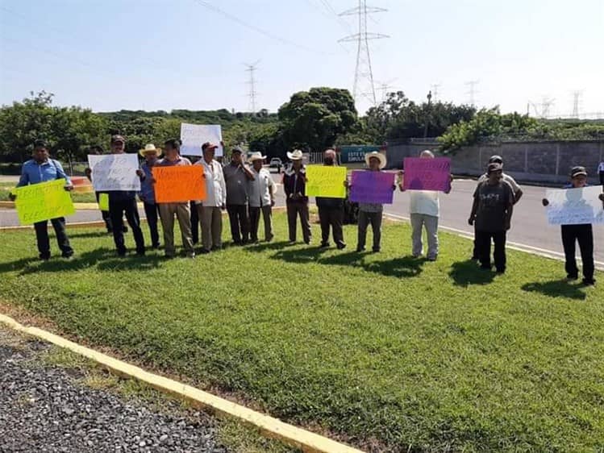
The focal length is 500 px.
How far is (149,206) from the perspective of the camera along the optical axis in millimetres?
8834

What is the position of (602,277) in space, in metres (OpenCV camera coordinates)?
(4.38, 0.75, 7.24)

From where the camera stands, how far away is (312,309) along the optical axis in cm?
557

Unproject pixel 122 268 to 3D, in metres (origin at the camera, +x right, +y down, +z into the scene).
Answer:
(-2.65, 0.61, 7.34)

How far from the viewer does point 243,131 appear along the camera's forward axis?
72056 mm

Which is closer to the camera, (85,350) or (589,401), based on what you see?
(589,401)

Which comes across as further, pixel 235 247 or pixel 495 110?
pixel 495 110

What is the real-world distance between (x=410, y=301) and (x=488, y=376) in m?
1.89

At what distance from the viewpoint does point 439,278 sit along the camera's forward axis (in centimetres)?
685

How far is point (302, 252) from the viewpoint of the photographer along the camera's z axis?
8.49 metres

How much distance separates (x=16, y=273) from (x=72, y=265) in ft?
2.42

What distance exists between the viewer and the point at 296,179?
902cm

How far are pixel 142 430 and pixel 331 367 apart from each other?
154 cm

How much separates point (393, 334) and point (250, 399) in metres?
1.62

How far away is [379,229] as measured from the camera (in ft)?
27.8

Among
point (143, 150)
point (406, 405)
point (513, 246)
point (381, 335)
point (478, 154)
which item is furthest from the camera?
point (478, 154)

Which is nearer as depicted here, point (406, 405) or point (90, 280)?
point (406, 405)

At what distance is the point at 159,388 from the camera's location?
405cm

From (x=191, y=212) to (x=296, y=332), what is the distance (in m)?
5.20

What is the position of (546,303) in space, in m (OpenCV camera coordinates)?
(2.86, 0.90, 5.82)

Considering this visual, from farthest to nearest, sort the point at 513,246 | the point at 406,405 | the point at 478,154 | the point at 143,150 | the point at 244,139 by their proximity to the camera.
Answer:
the point at 244,139, the point at 478,154, the point at 513,246, the point at 143,150, the point at 406,405

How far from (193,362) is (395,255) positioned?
15.5ft

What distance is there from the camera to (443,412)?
11.4 ft
